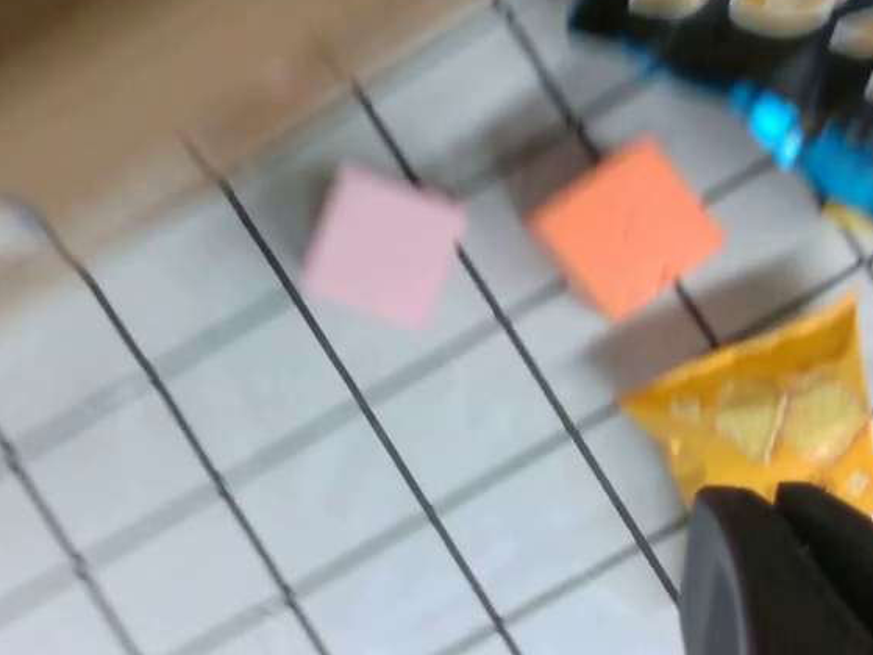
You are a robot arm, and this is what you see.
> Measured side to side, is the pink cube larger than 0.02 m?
yes
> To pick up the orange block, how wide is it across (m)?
0.037 m
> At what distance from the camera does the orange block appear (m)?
0.242 m
